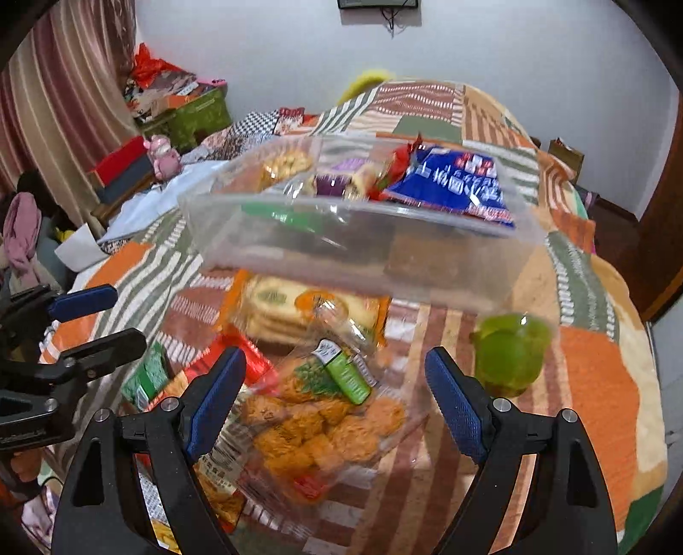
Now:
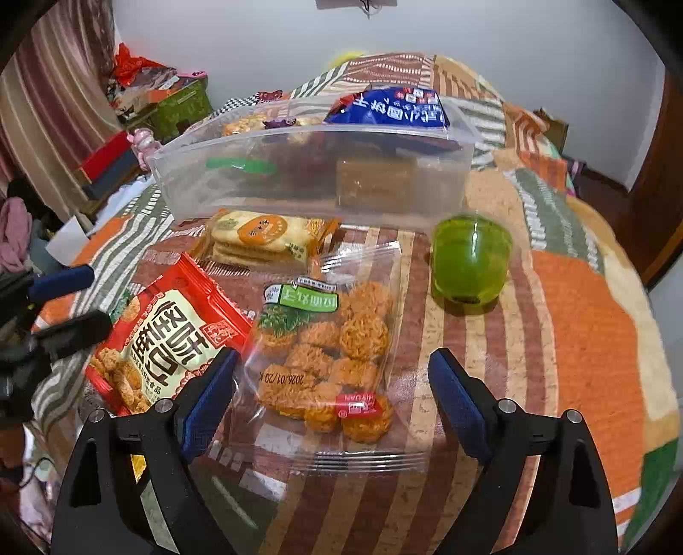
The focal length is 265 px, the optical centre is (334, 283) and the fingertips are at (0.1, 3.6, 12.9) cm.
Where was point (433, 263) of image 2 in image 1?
[477, 345]
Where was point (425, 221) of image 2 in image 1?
[472, 298]
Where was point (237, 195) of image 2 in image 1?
[275, 245]
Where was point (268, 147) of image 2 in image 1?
[320, 212]
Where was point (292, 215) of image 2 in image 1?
[344, 290]
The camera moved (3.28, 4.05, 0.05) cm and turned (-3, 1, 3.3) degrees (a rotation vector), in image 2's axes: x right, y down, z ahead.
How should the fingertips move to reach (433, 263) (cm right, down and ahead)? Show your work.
In image 1: (477, 345)
Lens distortion: too large to triangulate
Depth by eye ≈ 14.2 cm
Right of the camera ≈ 5.6 cm
Down from the camera ≈ -1.1 cm
From the fingertips = (right, down, depth) - fingertips = (5.6, -1.1, 14.2) - (0.1, 3.6, 12.9) = (5.5, -4.7, 1.3) cm
Is that point where the fingertips would close? no
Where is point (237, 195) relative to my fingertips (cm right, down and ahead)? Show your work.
In image 1: (275, 245)
Lens distortion: too large to triangulate
Depth by eye ≈ 18.8 cm
Right of the camera ≈ -7.5 cm
Down from the camera ≈ -6.9 cm
From the fingertips = (right, down, depth) - fingertips = (-7.5, -6.9, 18.8) - (0.1, 3.6, 12.9) = (-7.6, -10.5, 5.9) cm
Is that point where the fingertips would close? no
